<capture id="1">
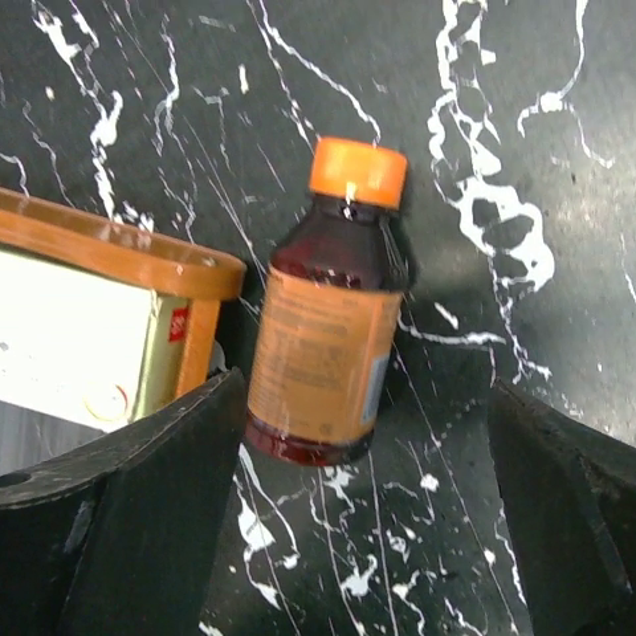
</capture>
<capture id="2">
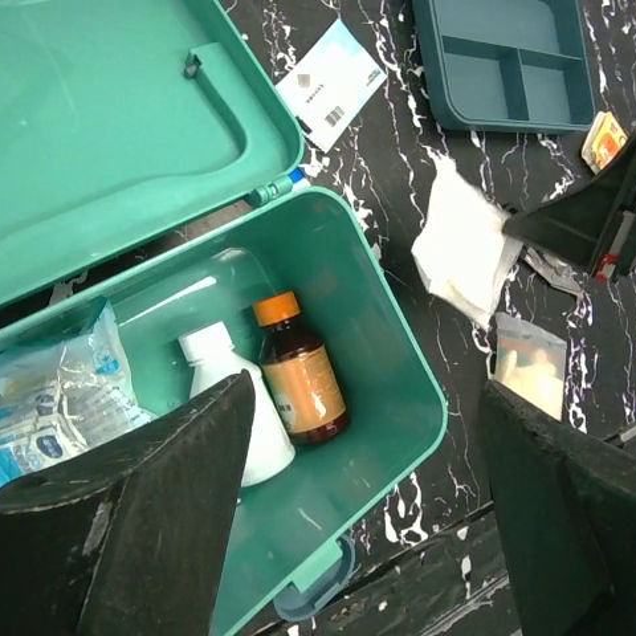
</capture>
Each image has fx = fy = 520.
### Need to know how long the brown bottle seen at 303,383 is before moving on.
~9.9 centimetres

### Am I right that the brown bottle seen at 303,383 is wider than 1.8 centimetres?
yes

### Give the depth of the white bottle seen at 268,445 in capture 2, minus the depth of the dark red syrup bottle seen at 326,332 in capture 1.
16.2 centimetres

